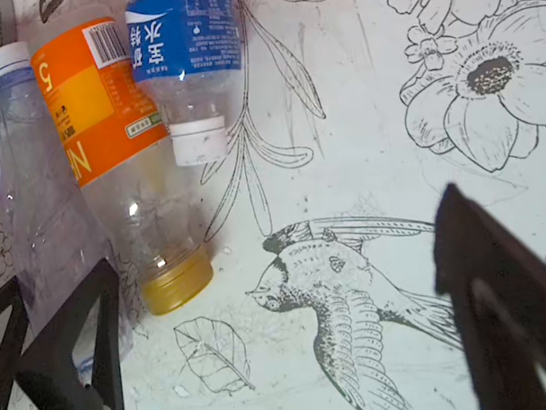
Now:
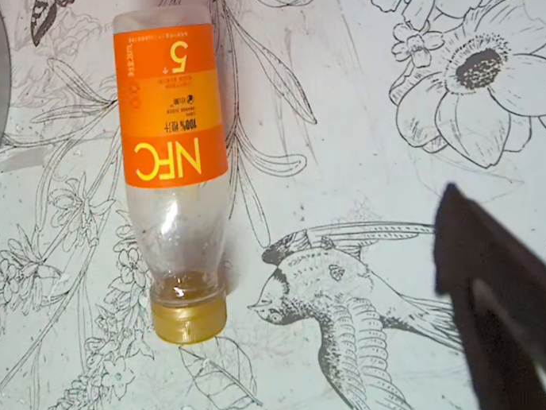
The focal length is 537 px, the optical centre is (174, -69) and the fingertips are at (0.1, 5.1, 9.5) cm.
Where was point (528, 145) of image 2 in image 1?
[534, 153]
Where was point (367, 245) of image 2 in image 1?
[368, 240]
